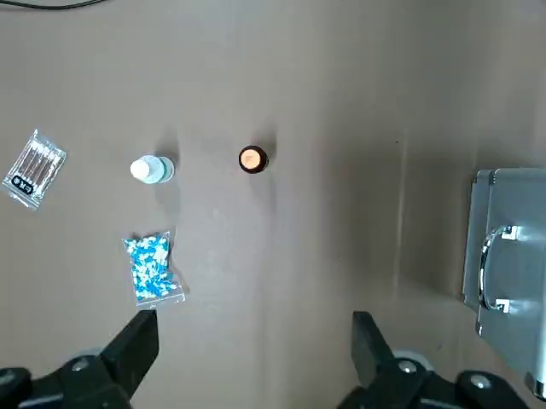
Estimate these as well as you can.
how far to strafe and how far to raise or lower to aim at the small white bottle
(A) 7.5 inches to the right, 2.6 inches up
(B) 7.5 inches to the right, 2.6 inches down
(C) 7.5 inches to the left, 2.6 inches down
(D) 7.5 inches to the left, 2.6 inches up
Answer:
D
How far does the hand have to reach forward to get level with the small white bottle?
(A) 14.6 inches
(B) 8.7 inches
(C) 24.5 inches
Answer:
A
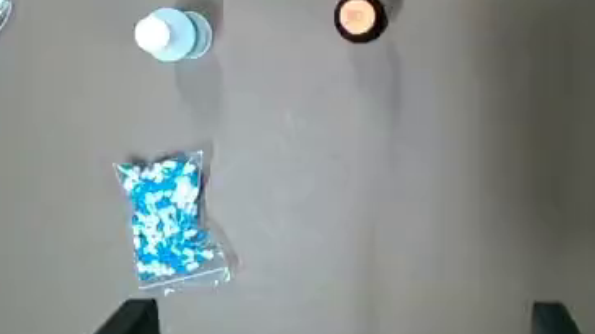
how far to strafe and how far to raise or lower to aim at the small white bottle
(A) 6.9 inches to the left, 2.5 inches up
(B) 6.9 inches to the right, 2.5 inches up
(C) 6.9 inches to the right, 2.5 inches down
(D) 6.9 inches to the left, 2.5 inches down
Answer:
A
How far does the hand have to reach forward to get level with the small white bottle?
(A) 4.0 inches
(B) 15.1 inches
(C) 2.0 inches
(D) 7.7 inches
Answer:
B
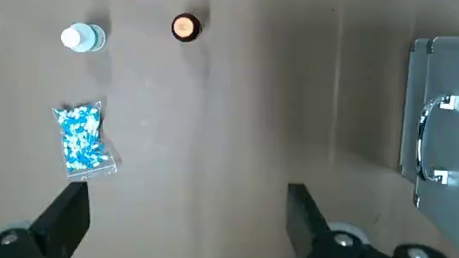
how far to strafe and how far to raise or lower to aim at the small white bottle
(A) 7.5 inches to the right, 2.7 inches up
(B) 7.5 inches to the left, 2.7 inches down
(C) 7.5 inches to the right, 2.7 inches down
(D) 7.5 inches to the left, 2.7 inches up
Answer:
D
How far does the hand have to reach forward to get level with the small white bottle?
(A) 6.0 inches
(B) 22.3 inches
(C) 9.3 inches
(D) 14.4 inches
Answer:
D
